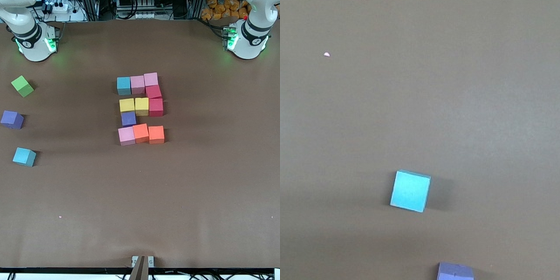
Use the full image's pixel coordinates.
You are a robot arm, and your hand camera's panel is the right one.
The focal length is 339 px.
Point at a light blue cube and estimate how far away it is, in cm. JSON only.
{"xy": [410, 190], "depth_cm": 58.1}
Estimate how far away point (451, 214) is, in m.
0.641
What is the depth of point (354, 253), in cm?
65.1
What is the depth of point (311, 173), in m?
0.639
